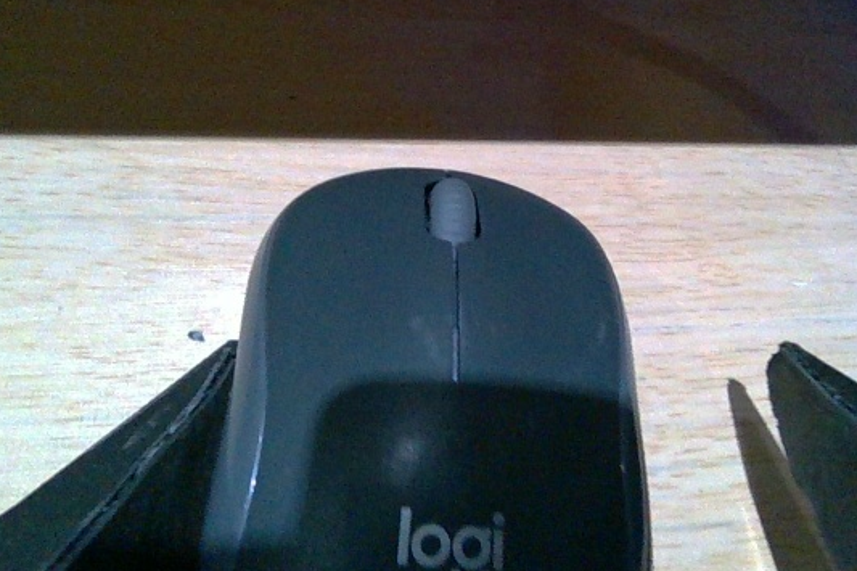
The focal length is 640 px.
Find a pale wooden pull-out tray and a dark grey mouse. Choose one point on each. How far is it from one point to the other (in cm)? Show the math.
Pale wooden pull-out tray: pixel (81, 234), depth ~ 11.3 cm
Dark grey mouse: pixel (434, 380), depth ~ 8.0 cm
Offset in the image plane ~ 6.6 cm
Depth offset = 11.3 - 8.0 = 3.3 cm
Total distance = sqrt(offset in the image plane**2 + depth offset**2) = sqrt(6.6**2 + 3.3**2) = 7.4 cm
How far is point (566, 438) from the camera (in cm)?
7.9
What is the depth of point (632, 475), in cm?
7.9
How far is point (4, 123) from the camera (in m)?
0.122
